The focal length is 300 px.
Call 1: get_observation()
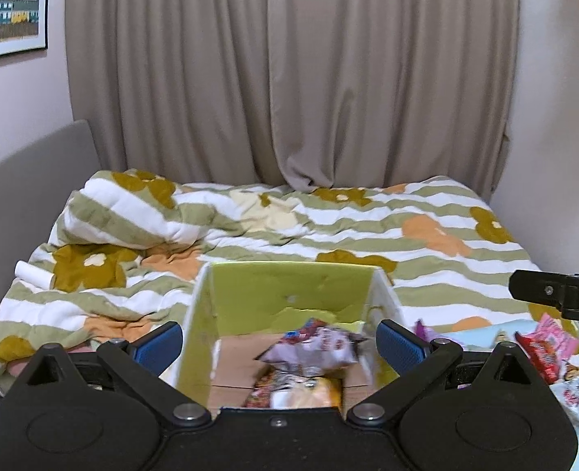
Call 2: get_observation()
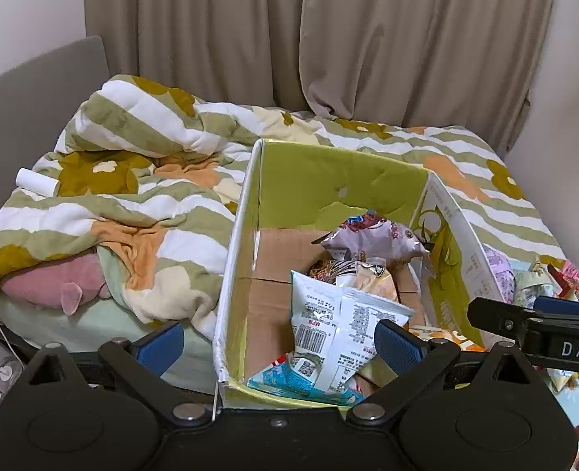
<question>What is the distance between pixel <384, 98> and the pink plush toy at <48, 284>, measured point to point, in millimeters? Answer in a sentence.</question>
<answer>Pixel <384, 98> and the pink plush toy at <48, 284> sit about 1441 mm from each other.</answer>
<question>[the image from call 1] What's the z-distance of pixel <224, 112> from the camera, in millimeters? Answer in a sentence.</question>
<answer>The camera is separated from pixel <224, 112> by 1271 mm.</answer>
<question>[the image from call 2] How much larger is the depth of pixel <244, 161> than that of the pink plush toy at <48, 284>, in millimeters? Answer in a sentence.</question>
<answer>The front-to-back separation from the pink plush toy at <48, 284> back to pixel <244, 161> is 459 mm.</answer>
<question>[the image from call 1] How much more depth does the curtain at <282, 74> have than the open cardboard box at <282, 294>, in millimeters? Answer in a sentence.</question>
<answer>Subtracting the depth of the open cardboard box at <282, 294> from that of the curtain at <282, 74> gives 651 mm.</answer>
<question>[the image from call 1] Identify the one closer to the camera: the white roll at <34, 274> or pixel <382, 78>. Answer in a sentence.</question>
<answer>Of the white roll at <34, 274> and pixel <382, 78>, the camera is closer to the white roll at <34, 274>.</answer>
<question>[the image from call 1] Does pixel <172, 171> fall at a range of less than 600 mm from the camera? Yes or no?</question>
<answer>No.</answer>
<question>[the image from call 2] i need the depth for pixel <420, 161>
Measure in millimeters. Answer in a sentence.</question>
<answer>The depth of pixel <420, 161> is 1012 mm.</answer>
